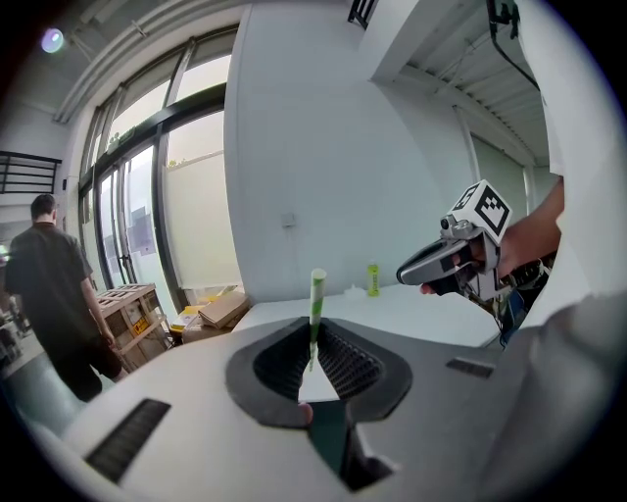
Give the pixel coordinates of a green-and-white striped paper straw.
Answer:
[315, 295]

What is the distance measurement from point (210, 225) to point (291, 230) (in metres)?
0.849

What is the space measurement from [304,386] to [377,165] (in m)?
1.232

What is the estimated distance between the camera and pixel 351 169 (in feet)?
2.922

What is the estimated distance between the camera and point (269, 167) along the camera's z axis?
2.776ft

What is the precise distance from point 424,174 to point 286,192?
42.57 inches

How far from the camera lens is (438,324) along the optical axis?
0.461 metres

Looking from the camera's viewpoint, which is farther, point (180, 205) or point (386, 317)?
point (180, 205)

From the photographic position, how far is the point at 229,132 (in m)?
0.778

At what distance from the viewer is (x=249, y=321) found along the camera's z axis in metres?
0.692

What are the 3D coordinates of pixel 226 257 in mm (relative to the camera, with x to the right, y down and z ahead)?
(-787, 75, 1216)

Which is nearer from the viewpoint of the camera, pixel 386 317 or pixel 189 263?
pixel 386 317

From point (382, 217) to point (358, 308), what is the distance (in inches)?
24.46

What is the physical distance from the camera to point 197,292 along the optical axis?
4.247 ft

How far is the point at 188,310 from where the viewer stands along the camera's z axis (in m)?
1.133

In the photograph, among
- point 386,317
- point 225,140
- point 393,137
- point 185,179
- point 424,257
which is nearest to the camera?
point 424,257

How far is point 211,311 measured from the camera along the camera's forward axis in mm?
700

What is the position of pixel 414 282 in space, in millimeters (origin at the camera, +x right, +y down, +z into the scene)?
(142, 48, 183)
